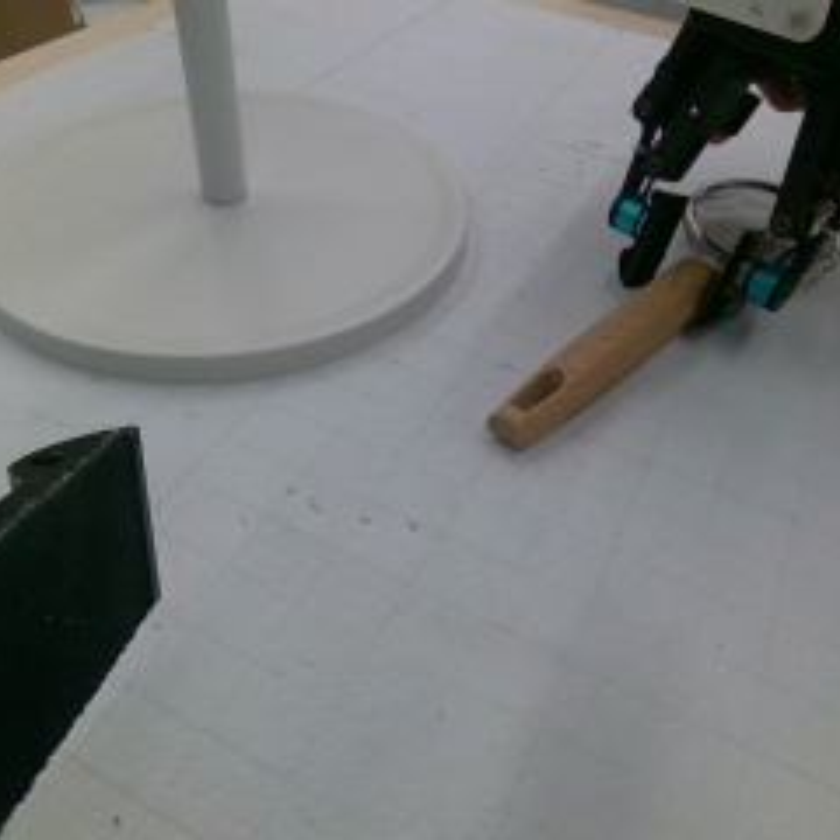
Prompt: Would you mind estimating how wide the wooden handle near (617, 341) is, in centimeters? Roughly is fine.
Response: 2 centimeters

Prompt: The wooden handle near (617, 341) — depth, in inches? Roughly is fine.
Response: 11 inches

